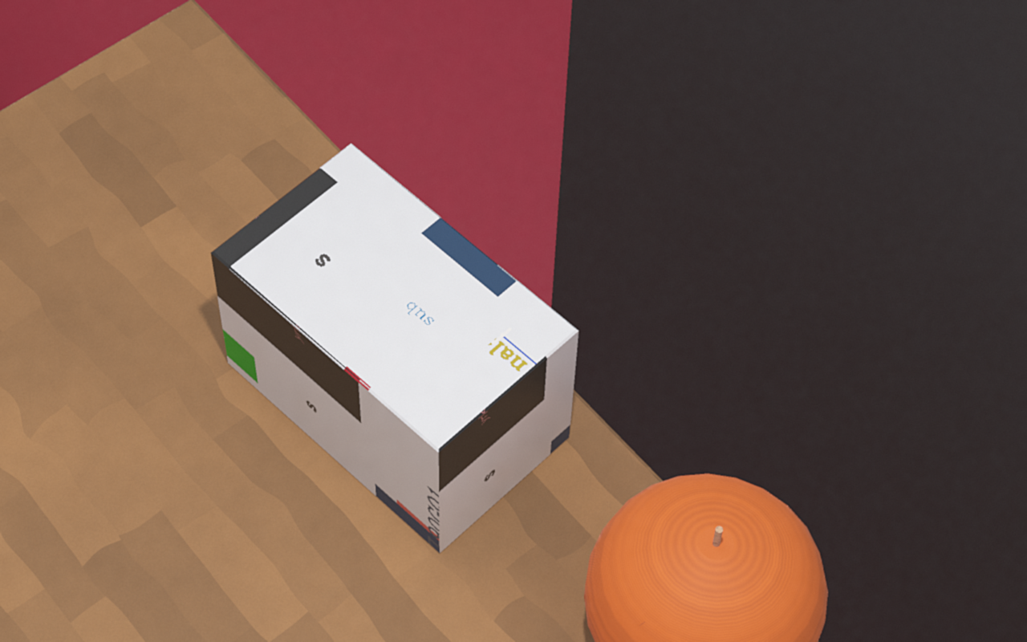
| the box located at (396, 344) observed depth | 79 centimetres |
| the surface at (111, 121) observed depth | 94 centimetres |
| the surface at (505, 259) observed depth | 180 centimetres |
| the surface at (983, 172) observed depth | 100 centimetres |
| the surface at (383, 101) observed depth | 188 centimetres |
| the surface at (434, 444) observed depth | 77 centimetres |
